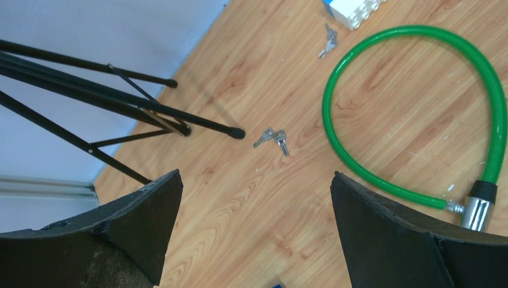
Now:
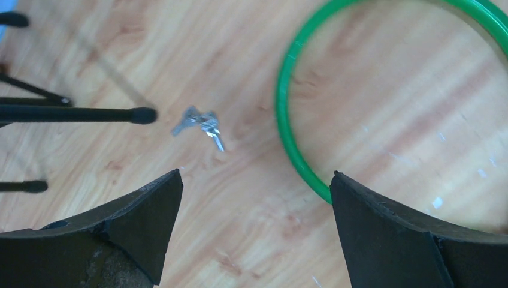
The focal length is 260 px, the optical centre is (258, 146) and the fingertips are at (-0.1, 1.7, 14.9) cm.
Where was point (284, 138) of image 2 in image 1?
[332, 141]
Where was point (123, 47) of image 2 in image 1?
[230, 95]
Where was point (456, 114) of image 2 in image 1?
[456, 122]
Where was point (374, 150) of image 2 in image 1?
[396, 150]
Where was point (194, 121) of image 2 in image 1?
[270, 136]
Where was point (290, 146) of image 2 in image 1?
[337, 147]
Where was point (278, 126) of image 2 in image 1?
[327, 134]
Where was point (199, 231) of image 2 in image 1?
[263, 218]
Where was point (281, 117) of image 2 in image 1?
[329, 128]
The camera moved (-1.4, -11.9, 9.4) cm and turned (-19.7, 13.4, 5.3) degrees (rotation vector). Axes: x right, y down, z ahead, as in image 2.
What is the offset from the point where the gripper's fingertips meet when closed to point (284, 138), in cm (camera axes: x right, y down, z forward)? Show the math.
Same point in image 1: (332, 141)
Lens distortion: small
Corrected for the turn = (332, 141) rotated by (19.7, -13.4, -5.3) degrees = (267, 45)
Disparity in y = 45 - 138 = -93 px
Pixels from centre = 45 - 146 = -101 px
Depth = (focal length × move down - pixels from centre × move ahead) / disparity = (260 × (-11.9) - (-101) × 9.4) / (-93) = (-3094 - (-949.4)) / (-93) = -2144.6 / (-93) = 23.1 cm
Right of the camera = (x - centre x) × depth / focal length = (284 - 258) × 23.1 / 260 = 2.3 cm
Down from the camera = (y - centre y) × depth / focal length = (138 - 146) × 23.1 / 260 = -0.7 cm
Offset = (right, down, depth) - fingertips = (2.3, -0.7, 23.1) - (-0.1, 1.7, 14.9) = (2.4, -2.4, 8.2) cm
If I closed now, would that point be between the fingertips? no
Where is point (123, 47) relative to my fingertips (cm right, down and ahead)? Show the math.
Same point in image 1: (230, 95)
Lens distortion: small
Corrected for the turn = (230, 95) rotated by (19.7, -13.4, -5.3) degrees = (146, -9)
Disparity in y = -9 - 47 = -56 px
Pixels from centre = -9 - 146 = -155 px
Depth = (focal length × move down - pixels from centre × move ahead) / disparity = (260 × (-11.9) - (-155) × 9.4) / (-56) = (-3094 - (-1457)) / (-56) = -1637 / (-56) = 29.2 cm
Right of the camera ≈ -15.5 cm
Down from the camera ≈ -11.2 cm
Offset = (right, down, depth) - fingertips = (-15.5, -11.2, 29.2) - (-0.1, 1.7, 14.9) = (-15.4, -12.9, 14.3) cm
If I closed now, would that point be between the fingertips? no
